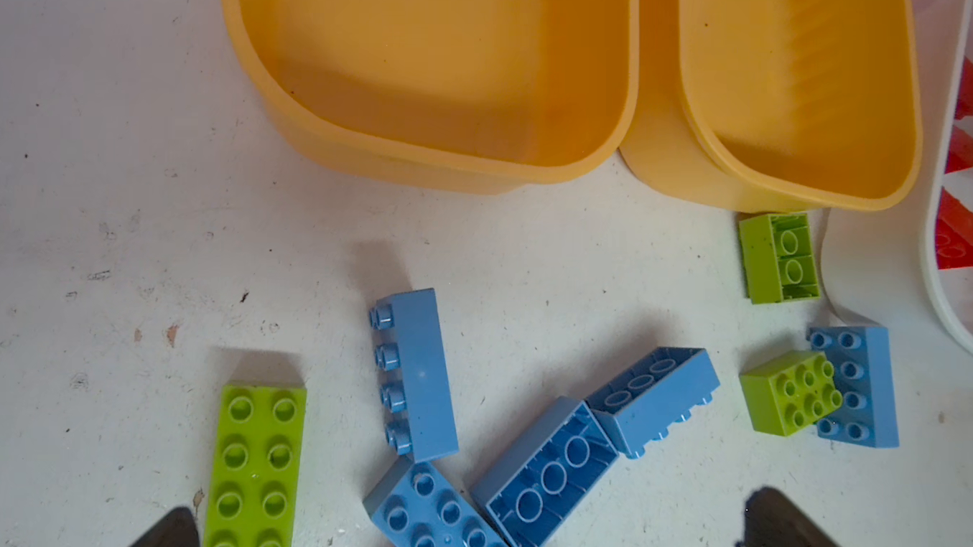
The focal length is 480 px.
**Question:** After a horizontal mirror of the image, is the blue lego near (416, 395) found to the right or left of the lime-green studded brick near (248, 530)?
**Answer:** left

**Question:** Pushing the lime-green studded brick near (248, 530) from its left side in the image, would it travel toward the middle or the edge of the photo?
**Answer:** the middle

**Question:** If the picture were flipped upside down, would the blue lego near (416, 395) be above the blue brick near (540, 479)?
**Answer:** no

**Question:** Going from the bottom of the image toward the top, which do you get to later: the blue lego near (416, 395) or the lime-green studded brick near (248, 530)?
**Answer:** the blue lego

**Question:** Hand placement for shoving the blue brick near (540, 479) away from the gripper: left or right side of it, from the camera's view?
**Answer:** left

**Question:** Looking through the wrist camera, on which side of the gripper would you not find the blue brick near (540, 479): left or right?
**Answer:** left

